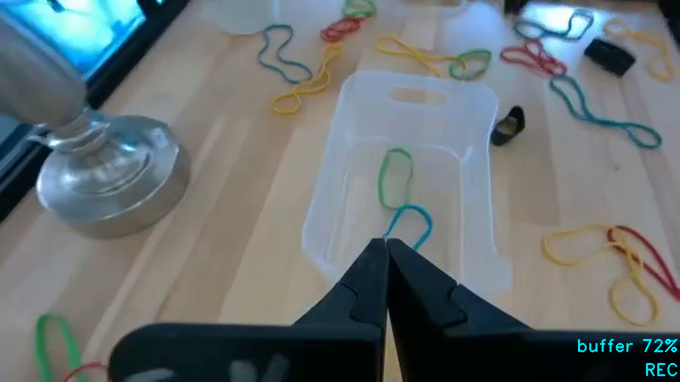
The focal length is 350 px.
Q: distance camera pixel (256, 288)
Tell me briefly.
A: Pixel (256, 288) is at a depth of 0.296 m.
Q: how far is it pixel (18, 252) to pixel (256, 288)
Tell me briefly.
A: The real-world distance between pixel (18, 252) and pixel (256, 288) is approximately 0.227 m.
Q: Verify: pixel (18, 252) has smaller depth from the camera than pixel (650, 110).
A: yes
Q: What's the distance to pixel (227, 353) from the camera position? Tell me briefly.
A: Seen from the camera, pixel (227, 353) lies at a depth of 0.036 m.
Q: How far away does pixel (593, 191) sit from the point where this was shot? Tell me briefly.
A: The estimated depth of pixel (593, 191) from the camera is 0.350 m.
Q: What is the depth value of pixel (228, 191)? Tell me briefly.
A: Relative to the camera, pixel (228, 191) sits at a depth of 0.350 m.
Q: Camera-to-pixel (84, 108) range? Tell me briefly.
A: In camera coordinates, pixel (84, 108) has a depth of 0.274 m.
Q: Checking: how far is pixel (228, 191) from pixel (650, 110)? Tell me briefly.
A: Going straight from pixel (228, 191) to pixel (650, 110) covers 0.504 m.
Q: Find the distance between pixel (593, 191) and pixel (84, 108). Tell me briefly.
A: Measured in 3D, the distance from pixel (593, 191) to pixel (84, 108) is 0.477 m.
